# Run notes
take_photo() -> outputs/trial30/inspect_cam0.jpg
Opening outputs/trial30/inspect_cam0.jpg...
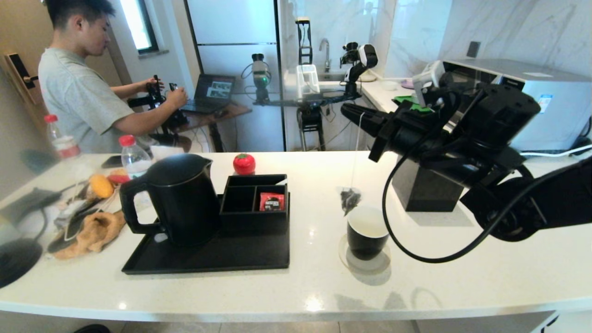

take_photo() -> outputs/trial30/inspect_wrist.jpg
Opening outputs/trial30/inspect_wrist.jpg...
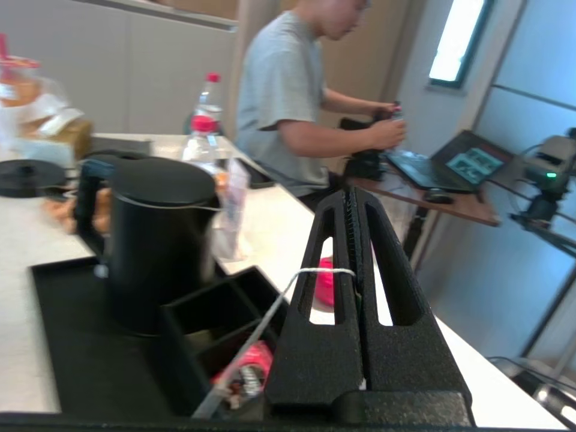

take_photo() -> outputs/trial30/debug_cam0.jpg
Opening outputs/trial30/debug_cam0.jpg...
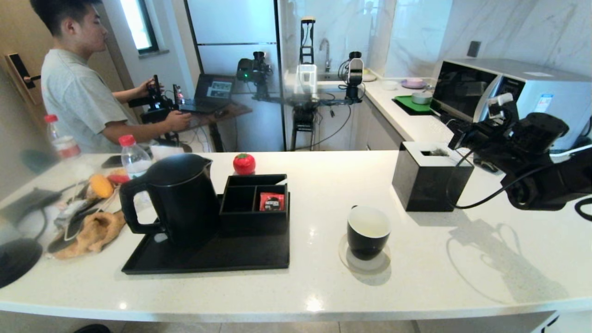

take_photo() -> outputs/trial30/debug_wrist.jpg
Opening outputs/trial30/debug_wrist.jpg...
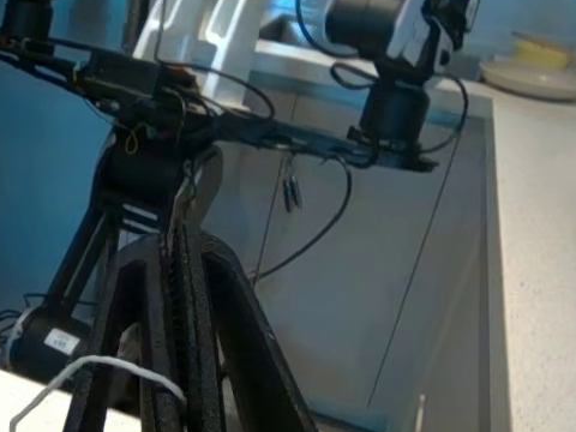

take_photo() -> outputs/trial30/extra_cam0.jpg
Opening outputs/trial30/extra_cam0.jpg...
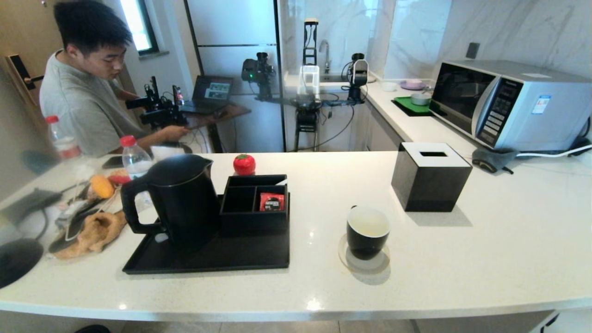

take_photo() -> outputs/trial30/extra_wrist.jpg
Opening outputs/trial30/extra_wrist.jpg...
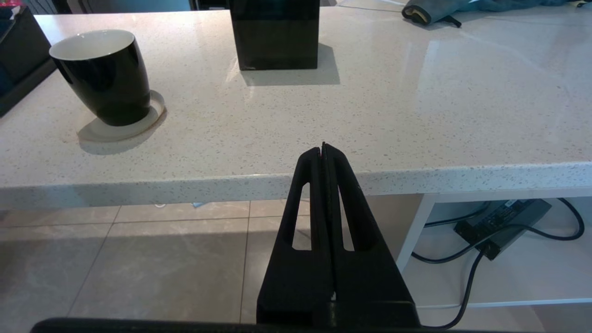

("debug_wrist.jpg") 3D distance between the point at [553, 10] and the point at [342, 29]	111 centimeters
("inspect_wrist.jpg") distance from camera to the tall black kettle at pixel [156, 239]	43 centimeters
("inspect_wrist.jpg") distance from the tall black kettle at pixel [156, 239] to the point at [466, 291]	156 centimeters
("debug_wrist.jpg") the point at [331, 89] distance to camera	142 centimeters
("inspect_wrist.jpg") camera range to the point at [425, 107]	318 centimeters
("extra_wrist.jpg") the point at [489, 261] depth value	66 centimeters
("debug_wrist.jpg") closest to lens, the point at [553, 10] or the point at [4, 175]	the point at [4, 175]
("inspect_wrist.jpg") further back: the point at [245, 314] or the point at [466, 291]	the point at [466, 291]
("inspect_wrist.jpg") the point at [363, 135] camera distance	113 centimeters
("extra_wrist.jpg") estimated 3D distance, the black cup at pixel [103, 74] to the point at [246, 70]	21 centimeters
